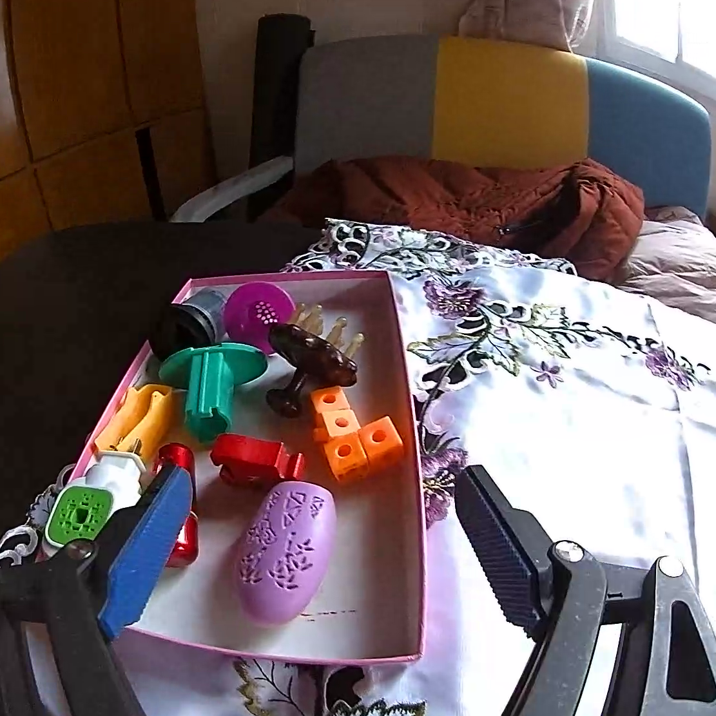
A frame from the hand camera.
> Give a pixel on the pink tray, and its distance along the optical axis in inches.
(416, 490), 7.2 inches
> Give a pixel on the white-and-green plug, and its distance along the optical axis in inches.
(93, 503), 6.4 inches
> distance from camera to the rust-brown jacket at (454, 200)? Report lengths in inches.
roughly 26.7 inches
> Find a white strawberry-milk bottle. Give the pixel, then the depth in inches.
I'd need a view that shows the white strawberry-milk bottle, and this one doesn't.
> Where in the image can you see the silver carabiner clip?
I can't see the silver carabiner clip here.
